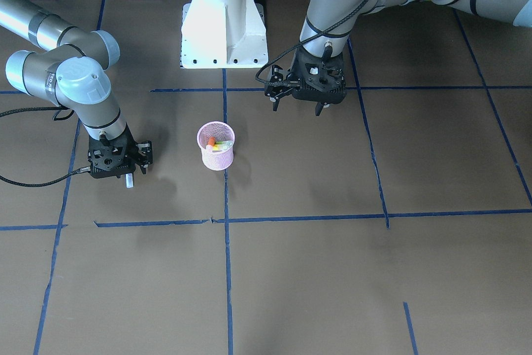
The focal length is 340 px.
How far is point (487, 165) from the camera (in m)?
0.929
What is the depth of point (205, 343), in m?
0.726
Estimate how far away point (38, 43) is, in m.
0.709
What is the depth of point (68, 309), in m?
0.742
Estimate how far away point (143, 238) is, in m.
0.808
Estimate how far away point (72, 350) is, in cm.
70.5
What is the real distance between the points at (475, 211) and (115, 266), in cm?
90.3
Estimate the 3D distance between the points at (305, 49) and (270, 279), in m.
0.499
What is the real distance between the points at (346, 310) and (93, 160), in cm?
65.4
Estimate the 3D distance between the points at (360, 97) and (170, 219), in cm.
65.0
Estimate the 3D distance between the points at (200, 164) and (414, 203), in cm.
56.5
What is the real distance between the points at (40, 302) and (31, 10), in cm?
61.5
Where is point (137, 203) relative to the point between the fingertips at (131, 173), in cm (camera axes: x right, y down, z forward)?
1.7, 7.6, -0.7
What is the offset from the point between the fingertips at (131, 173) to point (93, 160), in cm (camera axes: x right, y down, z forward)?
-5.2, -2.6, -9.6
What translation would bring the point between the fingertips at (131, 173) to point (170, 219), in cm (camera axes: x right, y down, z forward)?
10.0, 11.4, -1.8
